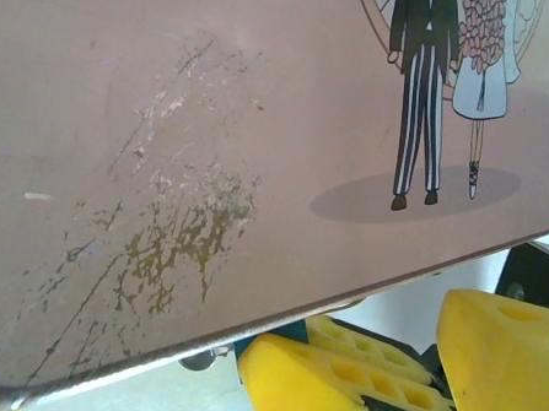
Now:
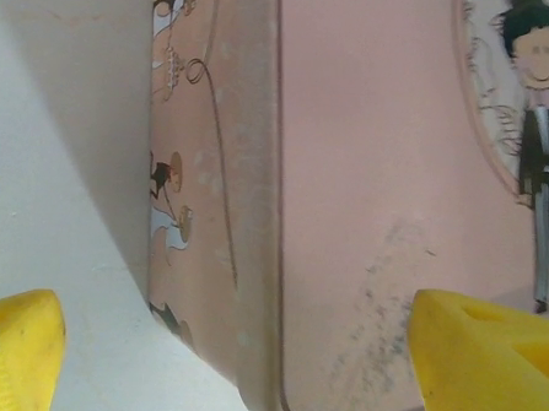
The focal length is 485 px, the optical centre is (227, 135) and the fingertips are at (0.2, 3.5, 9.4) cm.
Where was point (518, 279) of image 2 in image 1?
[376, 163]
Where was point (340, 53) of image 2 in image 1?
out of view
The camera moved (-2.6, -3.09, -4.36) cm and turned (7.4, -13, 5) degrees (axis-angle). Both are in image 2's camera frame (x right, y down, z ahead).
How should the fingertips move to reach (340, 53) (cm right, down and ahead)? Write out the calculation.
Same point in image 1: out of view, so can't triangulate
Depth by eye ~ 11.7 cm
Right of the camera = (x - centre x) * depth / focal length = (340 - 227) * 11.7 / 485 = 2.7 cm
Down from the camera = (y - centre y) * depth / focal length = (53 - 135) * 11.7 / 485 = -2.0 cm
Offset = (right, down, depth) - fingertips = (2.7, -2.0, 11.7) - (0.2, 3.5, 9.4) = (2.5, -5.5, 2.3) cm
Between the fingers? no
